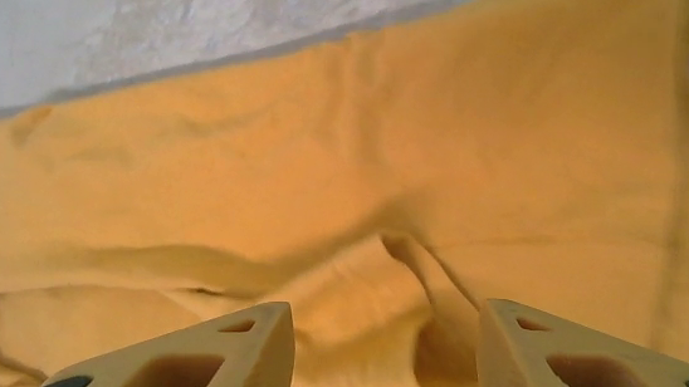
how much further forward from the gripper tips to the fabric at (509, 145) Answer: Something like 107 mm.
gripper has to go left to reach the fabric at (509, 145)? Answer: No.
